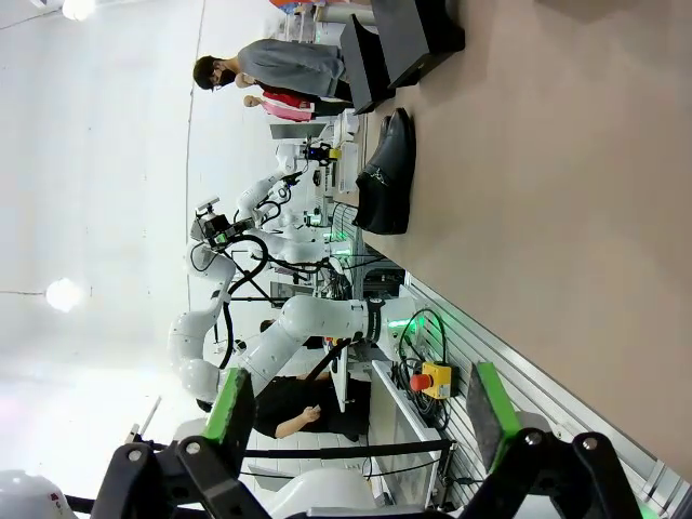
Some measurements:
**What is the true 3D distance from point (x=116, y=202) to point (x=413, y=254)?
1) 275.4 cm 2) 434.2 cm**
2

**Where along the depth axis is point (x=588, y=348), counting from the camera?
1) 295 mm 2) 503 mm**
1

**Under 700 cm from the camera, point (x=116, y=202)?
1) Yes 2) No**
1

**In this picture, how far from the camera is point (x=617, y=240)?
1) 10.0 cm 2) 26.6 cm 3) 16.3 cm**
2

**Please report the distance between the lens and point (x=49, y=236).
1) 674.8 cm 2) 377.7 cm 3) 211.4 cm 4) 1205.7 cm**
2

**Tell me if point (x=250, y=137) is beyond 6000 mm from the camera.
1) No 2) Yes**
1

